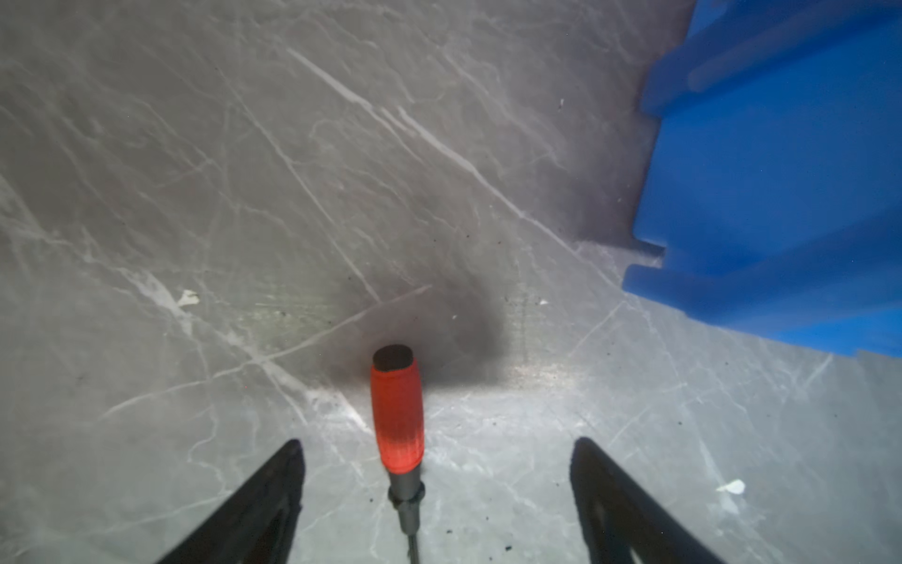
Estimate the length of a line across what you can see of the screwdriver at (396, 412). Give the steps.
Real size ≈ 7.5 cm
Endpoints: (393, 344), (404, 533)
Size in pixels = √((404 - 393)² + (533 - 344)²) = 189 px
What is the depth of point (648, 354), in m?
0.135
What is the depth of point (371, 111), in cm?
11.3
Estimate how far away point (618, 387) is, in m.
0.136
